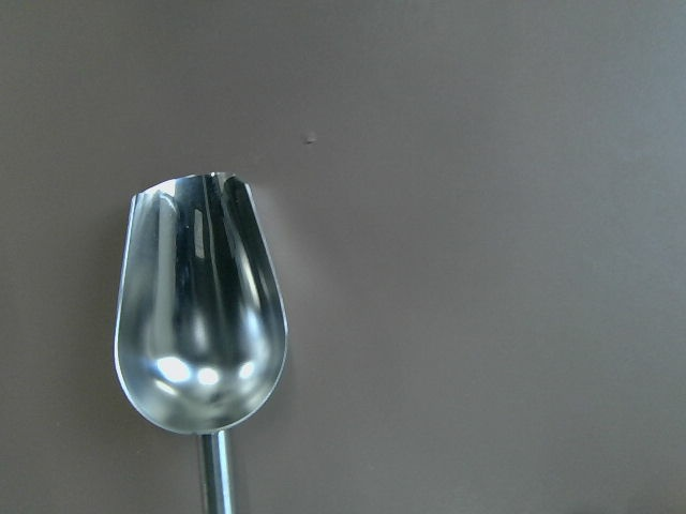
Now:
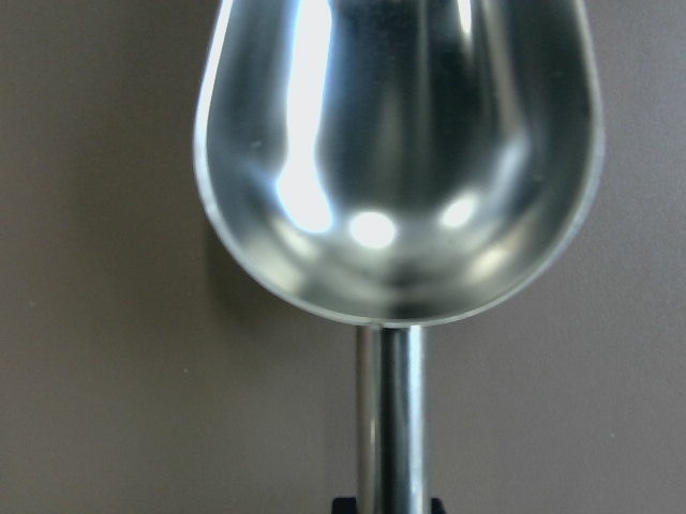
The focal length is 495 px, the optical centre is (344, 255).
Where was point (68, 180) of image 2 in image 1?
[67, 363]
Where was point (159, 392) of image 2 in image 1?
[124, 467]
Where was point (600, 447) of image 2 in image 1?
[363, 477]
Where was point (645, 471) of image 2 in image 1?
[392, 489]
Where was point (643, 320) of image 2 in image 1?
[373, 404]
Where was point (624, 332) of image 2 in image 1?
[363, 412]
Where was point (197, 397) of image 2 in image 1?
[143, 468]
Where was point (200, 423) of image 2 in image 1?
[147, 482]
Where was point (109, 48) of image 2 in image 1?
[80, 296]
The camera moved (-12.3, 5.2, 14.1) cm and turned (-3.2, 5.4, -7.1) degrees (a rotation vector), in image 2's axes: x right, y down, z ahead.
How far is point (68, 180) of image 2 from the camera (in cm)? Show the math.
Same point in image 1: (67, 363)
Lens distortion: small
Without the rotation = (67, 363) rotated by (3.2, -5.4, 7.1) degrees = (-5, 300)
Parallax in y = 300 − 180 = 120 px
Pixels from centre = 300 − 255 = 45 px
Depth = (focal length × move down − pixels from centre × move ahead) ÷ parallax = (495 × 5.2 − 45 × 14.1) ÷ 120 = (2574 − 634.5) ÷ 120 = 1939.5 ÷ 120 = 16.2 cm
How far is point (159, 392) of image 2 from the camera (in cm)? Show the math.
Same point in image 1: (124, 467)
Lens distortion: small
Without the rotation = (124, 467) rotated by (3.2, -5.4, 7.1) degrees = (47, 412)
Parallax in x = 47 − 159 = -112 px
Pixels from centre = 47 − 344 = -297 px
Depth = (focal length × move right − pixels from centre × move ahead) ÷ parallax = (495 × (-12.3) − (-297) × 14.1) ÷ (-112) = (-6088.5 − (-4187.7)) ÷ (-112) = -1900.8 ÷ (-112) = 17.0 cm
